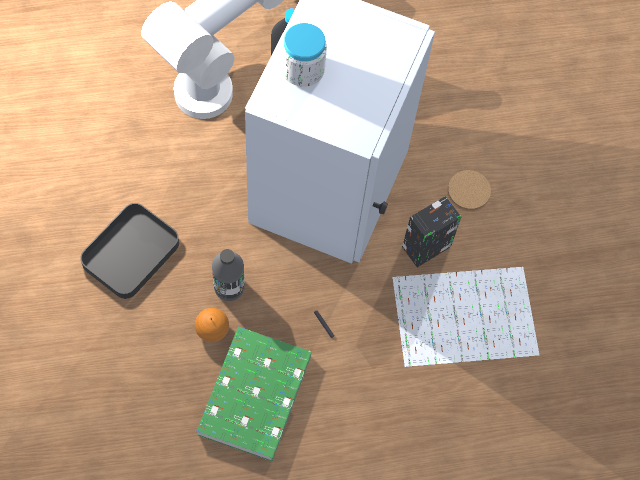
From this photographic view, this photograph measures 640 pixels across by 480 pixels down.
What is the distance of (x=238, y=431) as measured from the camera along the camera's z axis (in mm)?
2487

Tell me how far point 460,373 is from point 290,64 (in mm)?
798

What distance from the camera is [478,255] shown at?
2710 mm

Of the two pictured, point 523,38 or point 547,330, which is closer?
point 547,330

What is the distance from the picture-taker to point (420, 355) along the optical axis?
8.553 ft

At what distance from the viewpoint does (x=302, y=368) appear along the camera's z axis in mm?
2549

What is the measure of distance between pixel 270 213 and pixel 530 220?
603mm

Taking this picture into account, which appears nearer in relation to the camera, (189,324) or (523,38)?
(189,324)

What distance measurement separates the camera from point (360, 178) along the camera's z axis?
2.315 meters

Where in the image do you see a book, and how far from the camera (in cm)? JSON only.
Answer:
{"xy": [254, 394], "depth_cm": 252.1}

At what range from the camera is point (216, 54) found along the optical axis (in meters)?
2.637

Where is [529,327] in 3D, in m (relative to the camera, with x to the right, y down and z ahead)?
(0.461, 0.192, 2.644)

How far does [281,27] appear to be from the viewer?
2613 millimetres

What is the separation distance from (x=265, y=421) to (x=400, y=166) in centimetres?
68.1

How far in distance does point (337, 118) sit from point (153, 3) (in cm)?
88.5

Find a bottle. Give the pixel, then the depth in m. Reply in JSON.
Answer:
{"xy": [228, 275], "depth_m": 2.522}

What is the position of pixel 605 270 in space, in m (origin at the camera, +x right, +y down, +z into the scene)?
(0.643, 0.069, 2.708)

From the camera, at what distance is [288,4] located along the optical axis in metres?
2.964

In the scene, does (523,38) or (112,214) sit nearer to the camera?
(112,214)
